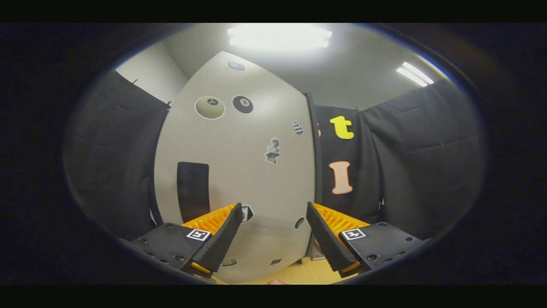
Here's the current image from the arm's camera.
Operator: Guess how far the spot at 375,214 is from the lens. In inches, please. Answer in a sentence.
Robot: Looking through the camera, the spot at 375,214 is about 32.5 in away.
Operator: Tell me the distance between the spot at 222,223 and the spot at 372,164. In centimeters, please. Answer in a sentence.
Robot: The 3D distance between the spot at 222,223 and the spot at 372,164 comes to 110.2 cm.
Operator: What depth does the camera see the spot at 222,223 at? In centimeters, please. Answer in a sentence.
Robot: The camera is separated from the spot at 222,223 by 11.0 cm.
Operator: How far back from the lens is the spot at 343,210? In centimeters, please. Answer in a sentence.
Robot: In this image, the depth of the spot at 343,210 is roughly 90.2 cm.
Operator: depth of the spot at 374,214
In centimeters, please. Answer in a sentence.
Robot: The camera sees the spot at 374,214 at a depth of 83.0 cm.
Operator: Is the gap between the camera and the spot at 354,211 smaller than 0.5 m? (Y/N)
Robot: N
